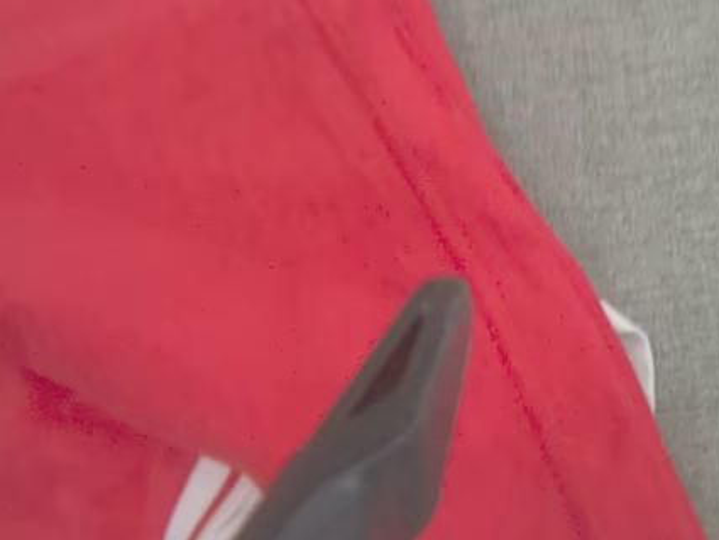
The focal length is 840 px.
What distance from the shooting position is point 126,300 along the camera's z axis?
7.78 inches

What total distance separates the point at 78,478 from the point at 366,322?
72 mm

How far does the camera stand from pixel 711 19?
6.41 inches

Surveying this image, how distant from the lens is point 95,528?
0.192m

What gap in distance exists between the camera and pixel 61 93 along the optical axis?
0.235m

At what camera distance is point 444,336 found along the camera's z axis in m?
0.099

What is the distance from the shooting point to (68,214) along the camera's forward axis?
0.722ft

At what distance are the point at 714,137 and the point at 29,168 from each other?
167mm

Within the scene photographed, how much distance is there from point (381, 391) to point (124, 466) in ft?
0.382

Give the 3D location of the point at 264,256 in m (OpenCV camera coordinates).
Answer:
(-0.019, -0.003, 0.190)

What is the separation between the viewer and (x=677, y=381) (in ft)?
0.471

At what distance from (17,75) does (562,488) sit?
180mm

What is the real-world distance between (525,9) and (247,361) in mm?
97

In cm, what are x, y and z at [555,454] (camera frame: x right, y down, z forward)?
(3.4, 3.2, 14.3)

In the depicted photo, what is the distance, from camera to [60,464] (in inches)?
7.94

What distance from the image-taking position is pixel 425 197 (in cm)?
17.2

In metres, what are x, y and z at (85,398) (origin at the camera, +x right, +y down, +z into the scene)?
(-0.056, 0.027, 0.200)
